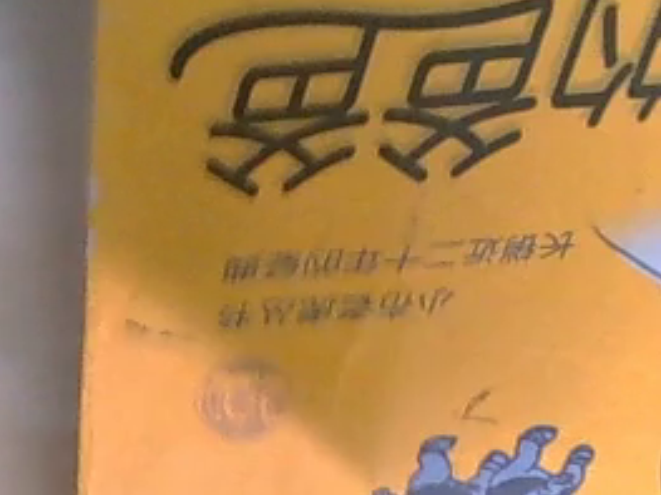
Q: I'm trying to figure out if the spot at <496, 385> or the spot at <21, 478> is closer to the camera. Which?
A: the spot at <496, 385>
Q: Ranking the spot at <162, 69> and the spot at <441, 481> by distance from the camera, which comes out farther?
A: the spot at <441, 481>
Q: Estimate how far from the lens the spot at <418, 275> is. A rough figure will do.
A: ~0.10 metres
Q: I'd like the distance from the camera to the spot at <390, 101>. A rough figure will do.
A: ~0.09 metres
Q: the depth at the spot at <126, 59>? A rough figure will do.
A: ~0.09 metres
